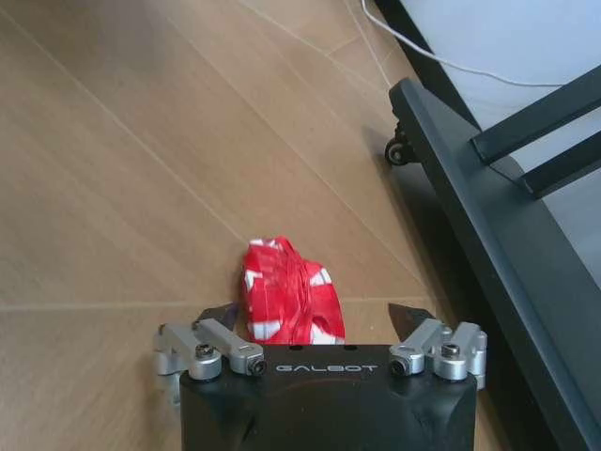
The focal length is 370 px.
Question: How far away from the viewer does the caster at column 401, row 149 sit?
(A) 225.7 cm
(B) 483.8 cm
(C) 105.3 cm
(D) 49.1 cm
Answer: (D)

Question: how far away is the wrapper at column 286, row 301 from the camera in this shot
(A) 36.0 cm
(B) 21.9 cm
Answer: (B)

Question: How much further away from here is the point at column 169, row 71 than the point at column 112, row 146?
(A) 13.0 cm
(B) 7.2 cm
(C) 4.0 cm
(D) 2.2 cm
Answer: (B)

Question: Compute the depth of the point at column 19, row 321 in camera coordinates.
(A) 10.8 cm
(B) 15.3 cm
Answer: (B)

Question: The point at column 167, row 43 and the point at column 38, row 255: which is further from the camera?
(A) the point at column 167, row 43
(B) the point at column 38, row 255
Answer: (A)

